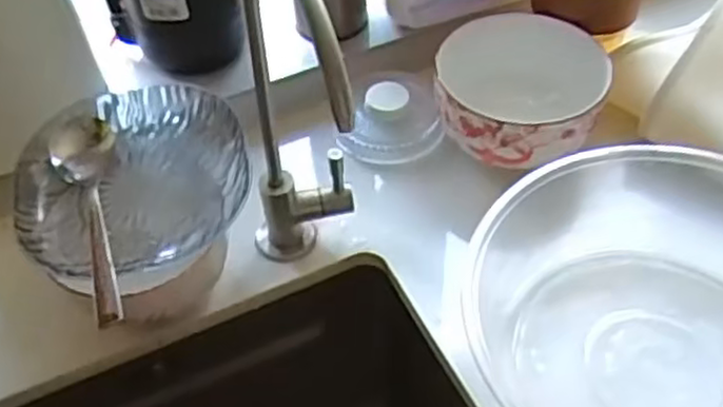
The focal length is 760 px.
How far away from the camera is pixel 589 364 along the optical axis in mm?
466

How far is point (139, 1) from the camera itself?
0.562m

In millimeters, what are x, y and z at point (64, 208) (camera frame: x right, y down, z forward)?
(-188, 3, 481)

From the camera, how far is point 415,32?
25.07 inches

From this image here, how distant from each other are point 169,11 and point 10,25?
0.117 metres

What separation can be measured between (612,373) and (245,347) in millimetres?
259

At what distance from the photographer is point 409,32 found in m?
0.637

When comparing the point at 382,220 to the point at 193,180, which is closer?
the point at 193,180

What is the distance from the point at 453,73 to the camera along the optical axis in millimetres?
609

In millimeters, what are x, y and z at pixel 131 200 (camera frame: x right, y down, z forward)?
(-149, -2, 491)

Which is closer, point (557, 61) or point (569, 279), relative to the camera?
point (569, 279)

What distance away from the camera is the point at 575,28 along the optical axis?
567mm

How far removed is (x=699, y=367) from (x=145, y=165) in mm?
373

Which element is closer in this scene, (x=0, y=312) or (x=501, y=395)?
(x=501, y=395)

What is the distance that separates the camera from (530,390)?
45.6 centimetres

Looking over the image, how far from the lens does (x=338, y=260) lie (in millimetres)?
531

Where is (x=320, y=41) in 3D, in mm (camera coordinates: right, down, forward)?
(-16, -63, 296)

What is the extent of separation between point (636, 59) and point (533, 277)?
0.193m

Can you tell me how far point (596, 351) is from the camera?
471 millimetres

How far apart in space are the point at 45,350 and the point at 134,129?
16.0cm

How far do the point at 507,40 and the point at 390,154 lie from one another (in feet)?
0.417

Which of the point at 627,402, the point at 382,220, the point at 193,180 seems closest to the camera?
the point at 627,402

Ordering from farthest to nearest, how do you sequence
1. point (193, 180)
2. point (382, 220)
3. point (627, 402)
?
point (382, 220)
point (193, 180)
point (627, 402)
